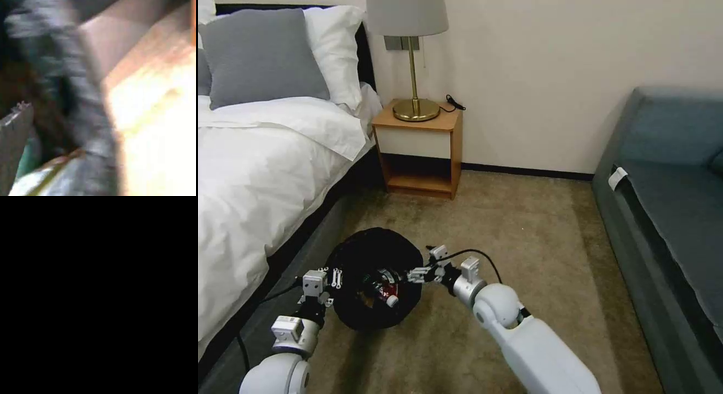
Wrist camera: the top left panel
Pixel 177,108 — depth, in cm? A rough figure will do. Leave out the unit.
64
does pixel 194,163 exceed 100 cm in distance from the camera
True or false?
false
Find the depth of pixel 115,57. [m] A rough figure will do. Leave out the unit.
0.83
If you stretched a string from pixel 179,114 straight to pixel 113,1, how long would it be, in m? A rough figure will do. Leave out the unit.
0.31
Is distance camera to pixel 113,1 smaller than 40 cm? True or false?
false
